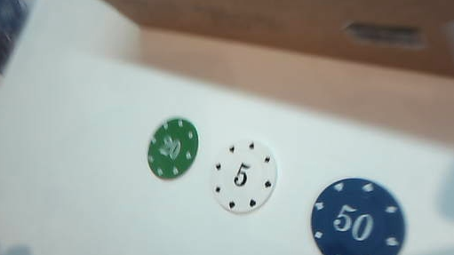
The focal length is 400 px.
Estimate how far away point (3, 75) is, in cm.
40.9
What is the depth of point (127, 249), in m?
0.240
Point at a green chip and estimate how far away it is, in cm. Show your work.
Position in the image: (171, 153)
Edge pixels: (172, 118), (172, 178)
Apparent size = 178 - 118 = 60 px
Physical size ≈ 3.8 cm
Depth = focal length × physical size / apparent size = 400 × 3.8 / 60 = 25.3 cm
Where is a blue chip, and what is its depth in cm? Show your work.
Position in the image: (357, 219)
Edge pixels: (311, 226), (404, 226)
Apparent size = 404 - 311 = 93 px
Physical size ≈ 3.8 cm
Depth = focal length × physical size / apparent size = 400 × 3.8 / 93 = 16.3 cm
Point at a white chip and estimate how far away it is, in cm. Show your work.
Position in the image: (245, 171)
Edge pixels: (244, 141), (244, 211)
Apparent size = 211 - 141 = 70 px
Physical size ≈ 3.7 cm
Depth = focal length × physical size / apparent size = 400 × 3.7 / 70 = 21.1 cm
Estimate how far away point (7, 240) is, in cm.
31.5
